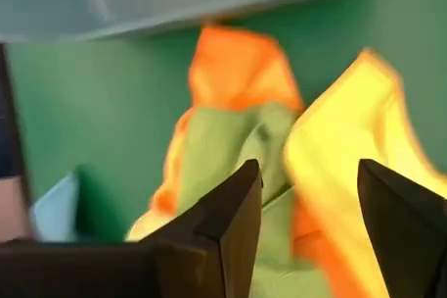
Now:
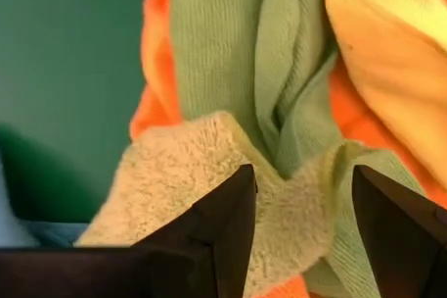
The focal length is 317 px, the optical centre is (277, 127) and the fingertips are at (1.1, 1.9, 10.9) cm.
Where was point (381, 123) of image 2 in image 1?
[328, 244]
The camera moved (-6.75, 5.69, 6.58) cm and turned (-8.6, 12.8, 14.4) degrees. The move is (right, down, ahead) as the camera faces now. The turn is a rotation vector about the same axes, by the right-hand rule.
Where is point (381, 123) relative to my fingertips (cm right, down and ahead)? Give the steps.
In image 1: (328, 244)
Lens distortion: small
Corrected for the turn = (328, 244) rotated by (8.6, -12.8, -14.4) degrees = (277, 184)
Disparity in x = 277 - 381 = -104 px
Pixels from centre = 277 - 277 = 0 px
Depth = (focal length * move right - pixels from centre * move ahead) / disparity = (317 * (-6.75) - 0 * 6.58) / (-104) = (-2139.75 - 0) / (-104) = -2139.75 / (-104) = 20.6 cm
Right of the camera = (x - centre x) * depth / focal length = (381 - 277) * 20.6 / 317 = 6.8 cm
Down from the camera = (y - centre y) * depth / focal length = (123 - 127) * 20.6 / 317 = -0.3 cm
Offset = (right, down, depth) - fingertips = (6.8, -0.3, 20.6) - (1.1, 1.9, 10.9) = (5.7, -2.2, 9.7) cm
Between the fingers? no
